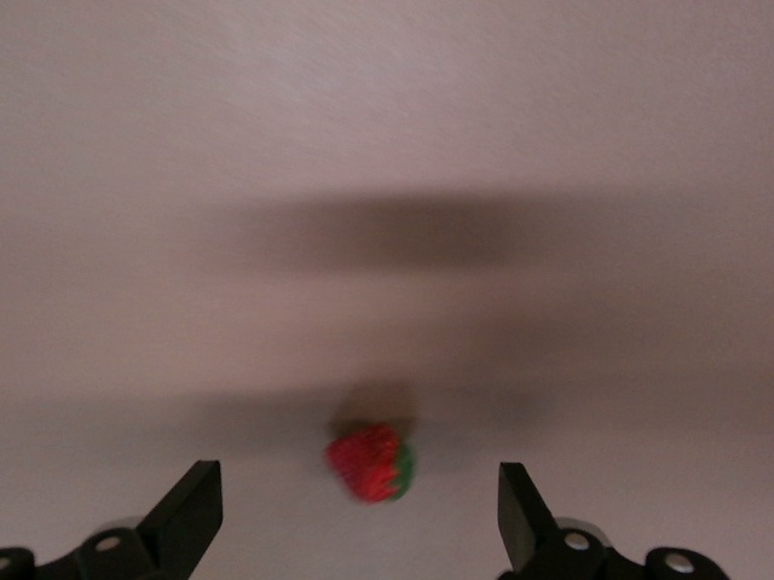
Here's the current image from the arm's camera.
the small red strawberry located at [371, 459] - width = 1 inch
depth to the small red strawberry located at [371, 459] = 8 inches
